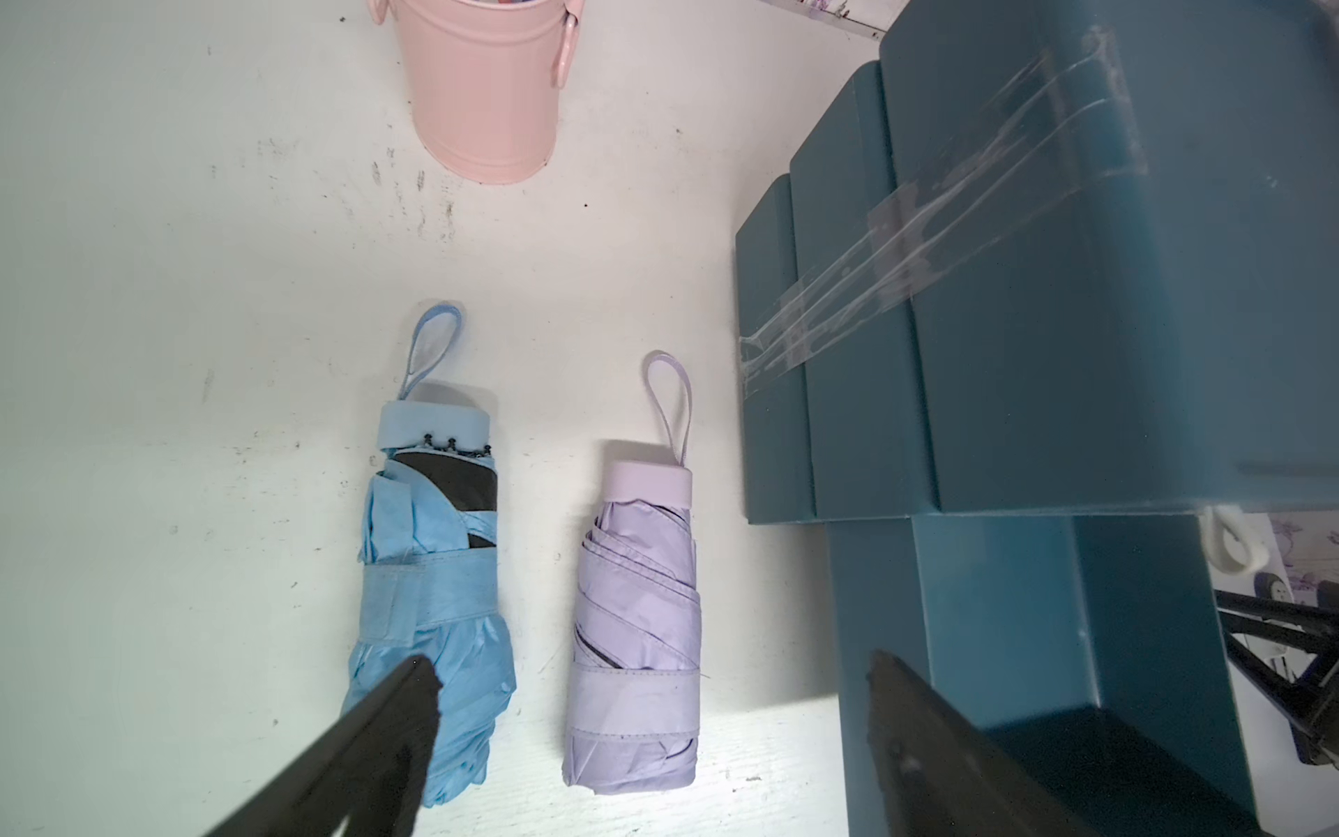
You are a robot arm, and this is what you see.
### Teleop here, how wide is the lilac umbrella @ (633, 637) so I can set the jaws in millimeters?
68 millimetres

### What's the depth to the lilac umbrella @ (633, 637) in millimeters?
248 millimetres

